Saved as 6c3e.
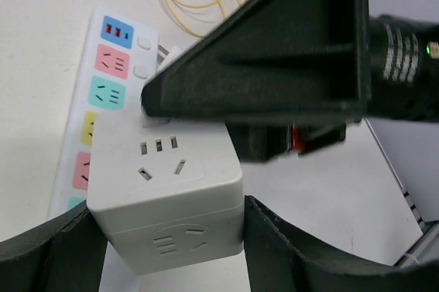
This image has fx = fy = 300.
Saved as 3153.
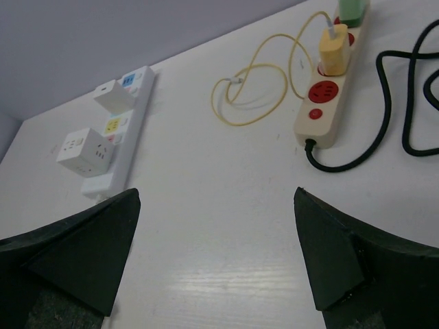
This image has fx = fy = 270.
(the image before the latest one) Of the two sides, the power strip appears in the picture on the left.
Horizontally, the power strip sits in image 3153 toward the left.
